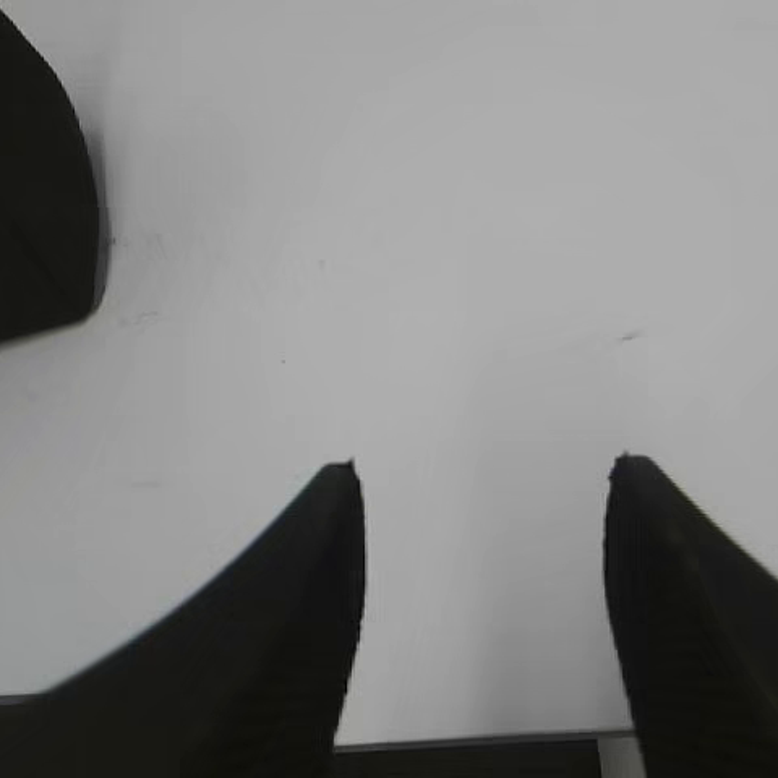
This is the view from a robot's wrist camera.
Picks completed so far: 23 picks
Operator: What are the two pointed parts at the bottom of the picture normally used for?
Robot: They close together to grip and pick things up.
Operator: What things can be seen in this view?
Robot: pale surface, two gripper fingers, a dark object
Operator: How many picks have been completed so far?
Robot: 23 picks
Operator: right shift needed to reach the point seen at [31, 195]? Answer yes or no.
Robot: No
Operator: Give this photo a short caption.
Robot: Open gripper above a pale surface
